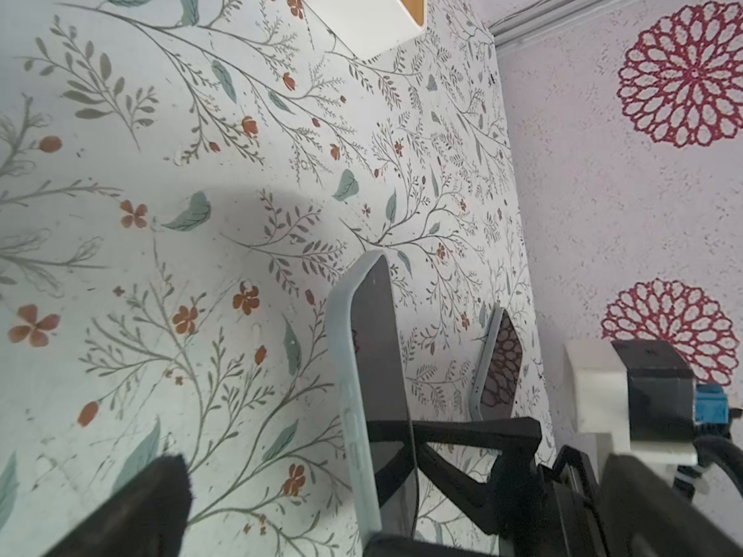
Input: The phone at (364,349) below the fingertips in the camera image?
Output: No.
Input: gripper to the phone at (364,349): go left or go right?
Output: Left.
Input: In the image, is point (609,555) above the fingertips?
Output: No.
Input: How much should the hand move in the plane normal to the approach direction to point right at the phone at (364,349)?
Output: Left by 1.1 centimetres / down by 3.9 centimetres.
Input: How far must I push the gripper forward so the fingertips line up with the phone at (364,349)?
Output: Approximately 8.4 centimetres.
